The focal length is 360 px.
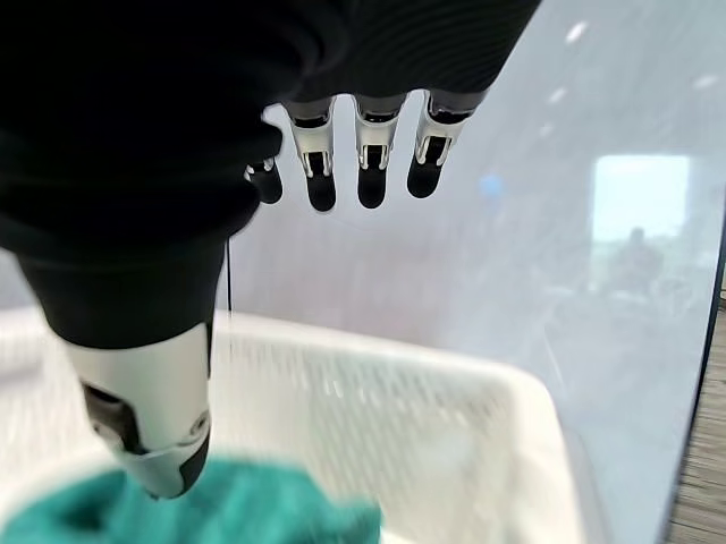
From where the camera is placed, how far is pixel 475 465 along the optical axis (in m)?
0.246

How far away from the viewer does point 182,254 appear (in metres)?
0.053

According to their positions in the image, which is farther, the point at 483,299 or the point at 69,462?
the point at 483,299

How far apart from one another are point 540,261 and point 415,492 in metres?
0.302

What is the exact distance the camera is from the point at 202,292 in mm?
63

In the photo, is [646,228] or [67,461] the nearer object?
[67,461]

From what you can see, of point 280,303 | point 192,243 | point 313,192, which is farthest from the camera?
point 280,303

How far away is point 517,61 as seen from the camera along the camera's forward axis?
0.421 meters

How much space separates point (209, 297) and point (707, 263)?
1.653ft

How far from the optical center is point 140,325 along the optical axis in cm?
5.6

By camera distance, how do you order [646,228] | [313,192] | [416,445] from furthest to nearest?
1. [646,228]
2. [416,445]
3. [313,192]

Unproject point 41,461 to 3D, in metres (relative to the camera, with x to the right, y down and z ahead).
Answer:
(-0.227, 0.129, 0.265)

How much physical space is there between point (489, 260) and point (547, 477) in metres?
0.312

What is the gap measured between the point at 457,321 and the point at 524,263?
0.344 feet

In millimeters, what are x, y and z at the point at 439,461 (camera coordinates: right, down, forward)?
(66, 123, 255)

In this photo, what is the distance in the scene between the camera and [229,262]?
1.901 ft

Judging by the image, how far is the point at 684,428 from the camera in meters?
0.384

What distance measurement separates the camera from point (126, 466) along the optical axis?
8.2cm

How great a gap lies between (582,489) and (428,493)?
0.209m

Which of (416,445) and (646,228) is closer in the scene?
(416,445)

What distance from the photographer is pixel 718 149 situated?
1.189ft

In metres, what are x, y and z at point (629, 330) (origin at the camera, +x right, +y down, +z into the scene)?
(0.311, 0.046, 0.395)

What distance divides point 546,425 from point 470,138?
1.173ft
